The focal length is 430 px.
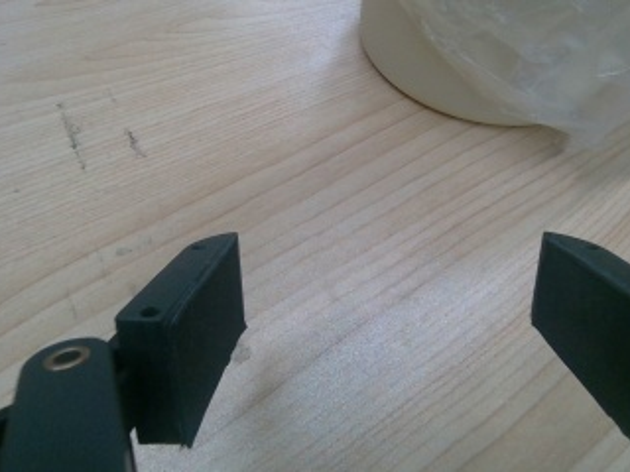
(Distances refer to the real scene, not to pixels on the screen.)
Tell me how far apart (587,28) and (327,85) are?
0.346 ft

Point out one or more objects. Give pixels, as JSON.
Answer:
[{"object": "clear plastic bag", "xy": [558, 59]}]

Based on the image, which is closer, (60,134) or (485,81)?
(485,81)

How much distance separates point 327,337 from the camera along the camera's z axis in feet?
0.45

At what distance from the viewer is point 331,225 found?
0.16 meters

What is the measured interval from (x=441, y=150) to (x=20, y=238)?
16.3 cm

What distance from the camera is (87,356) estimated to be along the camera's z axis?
67 millimetres

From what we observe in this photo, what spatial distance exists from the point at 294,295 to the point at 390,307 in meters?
0.03

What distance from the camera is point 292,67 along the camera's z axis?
0.20m

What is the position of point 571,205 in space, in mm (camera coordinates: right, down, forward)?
(101, -12, 161)

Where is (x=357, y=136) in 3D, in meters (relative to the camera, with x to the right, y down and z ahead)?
(0.018, -0.042, 0.181)

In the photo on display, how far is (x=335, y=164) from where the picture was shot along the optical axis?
0.569 feet

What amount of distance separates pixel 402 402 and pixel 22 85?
0.21 m

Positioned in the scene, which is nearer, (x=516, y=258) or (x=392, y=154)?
(x=516, y=258)

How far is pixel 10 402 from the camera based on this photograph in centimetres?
13.0

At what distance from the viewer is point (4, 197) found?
167 mm

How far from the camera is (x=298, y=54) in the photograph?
0.21m
